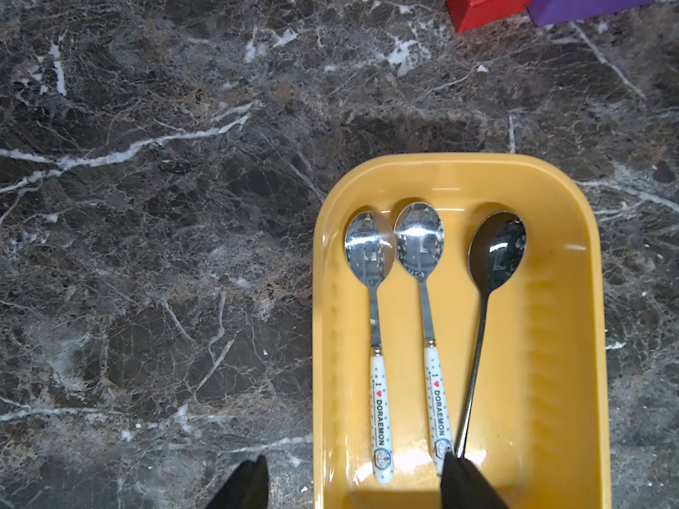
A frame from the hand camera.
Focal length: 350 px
- Shift needed to aim at the steel spoon at [417, 225], excluding any forward motion? Use a full sentence.
- Relative to where the gripper currently aims, the steel spoon at [417, 225] lies 47 mm right and 8 mm up.
- Ignoring left-right and up-down, how far ahead of the fingers along the gripper's axis is the steel spoon at [417, 225]? Use a full sentence.
- Along where the gripper points, the separation between its tips and the steel spoon at [417, 225] is 169 mm.
- What about the shallow yellow plastic storage box at [539, 440], within 400 mm of the jaw tips? Reply YES or NO.
- YES
